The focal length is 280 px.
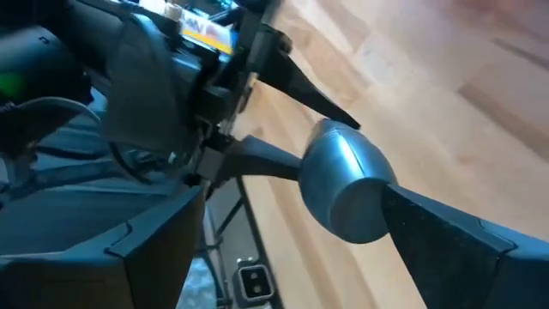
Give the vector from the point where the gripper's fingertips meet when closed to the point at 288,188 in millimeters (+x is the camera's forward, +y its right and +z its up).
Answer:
(292, 11, -30)

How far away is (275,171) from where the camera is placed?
0.19 meters

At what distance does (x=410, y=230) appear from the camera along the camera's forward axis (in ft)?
0.29

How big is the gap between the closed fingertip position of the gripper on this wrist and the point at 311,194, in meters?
0.03

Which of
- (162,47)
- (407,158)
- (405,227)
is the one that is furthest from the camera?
(407,158)

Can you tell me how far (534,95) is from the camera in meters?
0.19

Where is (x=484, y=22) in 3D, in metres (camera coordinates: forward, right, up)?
(0.225, 0.172, 0.107)

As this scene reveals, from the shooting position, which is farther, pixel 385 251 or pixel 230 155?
pixel 385 251

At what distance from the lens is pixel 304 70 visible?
0.41 meters

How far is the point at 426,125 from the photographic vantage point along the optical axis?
0.824 ft

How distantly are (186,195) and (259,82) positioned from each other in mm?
453

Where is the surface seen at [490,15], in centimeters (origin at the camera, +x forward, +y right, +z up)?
(22.3, 17.4, 11.1)

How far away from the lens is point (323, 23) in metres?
0.39

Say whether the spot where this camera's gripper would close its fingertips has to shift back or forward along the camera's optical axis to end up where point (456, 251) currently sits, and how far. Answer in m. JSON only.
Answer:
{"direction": "back", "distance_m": 0.039}

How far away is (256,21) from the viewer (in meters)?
0.16

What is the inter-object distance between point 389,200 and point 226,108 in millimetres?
106

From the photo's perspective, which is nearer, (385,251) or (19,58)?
(19,58)

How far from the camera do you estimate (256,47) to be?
0.16 metres

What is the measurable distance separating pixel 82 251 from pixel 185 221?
3.2 centimetres

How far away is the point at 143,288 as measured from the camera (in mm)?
66

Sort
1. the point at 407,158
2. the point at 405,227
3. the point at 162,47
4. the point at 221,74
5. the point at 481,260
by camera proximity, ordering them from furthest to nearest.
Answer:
1. the point at 407,158
2. the point at 221,74
3. the point at 162,47
4. the point at 405,227
5. the point at 481,260

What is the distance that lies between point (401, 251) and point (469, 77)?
20.2 cm

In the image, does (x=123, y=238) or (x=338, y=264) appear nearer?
(x=123, y=238)

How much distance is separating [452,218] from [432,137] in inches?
7.74

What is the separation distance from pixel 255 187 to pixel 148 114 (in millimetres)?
353

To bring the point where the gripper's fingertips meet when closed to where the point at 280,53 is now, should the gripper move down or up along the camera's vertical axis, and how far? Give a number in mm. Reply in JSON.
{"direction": "up", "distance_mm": 79}

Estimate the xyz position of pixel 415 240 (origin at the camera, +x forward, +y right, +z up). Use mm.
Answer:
(87, 45, -27)
